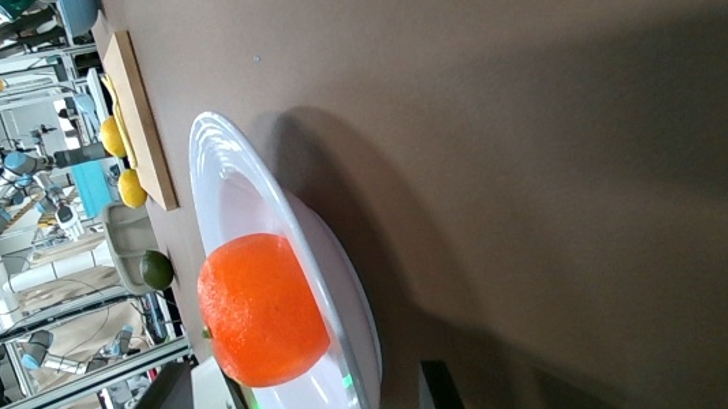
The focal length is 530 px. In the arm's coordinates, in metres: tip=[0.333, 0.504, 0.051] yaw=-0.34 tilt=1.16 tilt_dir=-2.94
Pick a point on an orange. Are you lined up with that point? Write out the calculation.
Orange: at (259, 308)
Spot straight below the gripper: (339, 364)
Error right in the picture: about -0.061 m
Error up in the picture: about -0.030 m (measured parallel to the ground, though from here the point appears above the landing spot)
Picture right, in the arm's axes = (cos(yaw), sin(yaw)) = (cos(-0.34), sin(-0.34)) = (0.943, -0.333)
Picture up, in the arm's axes = (-sin(yaw), cos(yaw)) = (0.333, 0.943)
Move = error right * picture right + error up * picture up = -0.061 * (0.943, -0.333) + (-0.030) * (0.333, 0.943) = (-0.068, -0.008) m
Target = tip + move = (0.333, 0.504) + (-0.068, -0.008) = (0.265, 0.496) m
Length of the move = sqrt((-0.068)^2 + (-0.008)^2) = 0.068 m
Lined up (within 0.02 m)? 0.068 >= 0.02, so no
